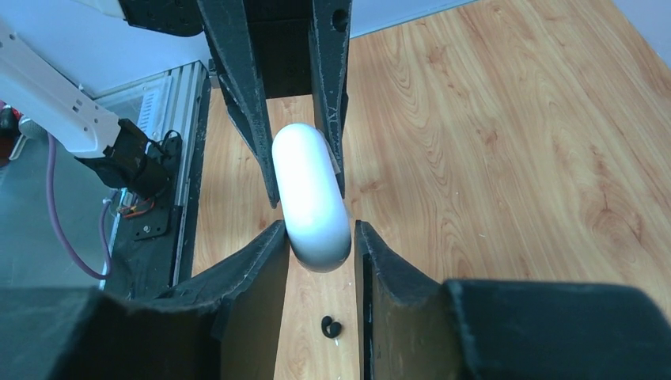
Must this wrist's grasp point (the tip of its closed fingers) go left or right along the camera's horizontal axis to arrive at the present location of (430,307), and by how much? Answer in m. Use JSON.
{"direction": "right", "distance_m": 0.017}

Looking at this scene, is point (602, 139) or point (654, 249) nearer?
point (654, 249)

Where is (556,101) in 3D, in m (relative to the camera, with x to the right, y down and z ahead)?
(0.315, -0.121, 0.472)

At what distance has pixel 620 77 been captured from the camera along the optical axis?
0.463 meters

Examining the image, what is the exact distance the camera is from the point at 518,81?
1.655 feet

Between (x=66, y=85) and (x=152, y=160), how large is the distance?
0.169 meters

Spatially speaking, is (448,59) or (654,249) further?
(448,59)

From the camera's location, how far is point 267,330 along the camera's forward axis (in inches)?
4.02

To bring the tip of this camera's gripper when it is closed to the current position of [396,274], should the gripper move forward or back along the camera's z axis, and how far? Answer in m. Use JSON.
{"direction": "back", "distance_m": 0.065}

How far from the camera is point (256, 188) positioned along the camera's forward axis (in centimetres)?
54.5

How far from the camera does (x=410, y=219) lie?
17.83 inches

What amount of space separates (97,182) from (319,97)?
66.9 centimetres

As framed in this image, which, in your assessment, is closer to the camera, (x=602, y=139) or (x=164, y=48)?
(x=602, y=139)

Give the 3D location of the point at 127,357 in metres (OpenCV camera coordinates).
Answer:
(-0.025, 0.021, 0.041)

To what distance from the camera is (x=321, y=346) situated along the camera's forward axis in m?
0.409

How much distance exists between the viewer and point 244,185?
55.4cm

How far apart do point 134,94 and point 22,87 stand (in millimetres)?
414

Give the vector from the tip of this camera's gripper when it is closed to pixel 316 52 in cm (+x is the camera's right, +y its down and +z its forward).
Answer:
(-0.1, -8.0, 0.6)

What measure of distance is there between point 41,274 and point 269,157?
0.661m

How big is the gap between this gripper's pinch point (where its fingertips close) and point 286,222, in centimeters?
2.2

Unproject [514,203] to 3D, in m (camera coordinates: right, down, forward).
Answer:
(0.230, 0.019, 0.425)

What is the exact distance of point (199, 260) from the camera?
0.513m

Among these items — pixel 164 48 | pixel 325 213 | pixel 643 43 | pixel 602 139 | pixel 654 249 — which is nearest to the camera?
pixel 325 213

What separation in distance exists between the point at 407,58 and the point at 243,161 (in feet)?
1.095

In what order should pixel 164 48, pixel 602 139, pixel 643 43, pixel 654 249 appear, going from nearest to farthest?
pixel 654 249 → pixel 602 139 → pixel 643 43 → pixel 164 48

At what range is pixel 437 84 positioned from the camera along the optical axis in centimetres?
54.4

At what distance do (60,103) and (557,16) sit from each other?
72.3 cm
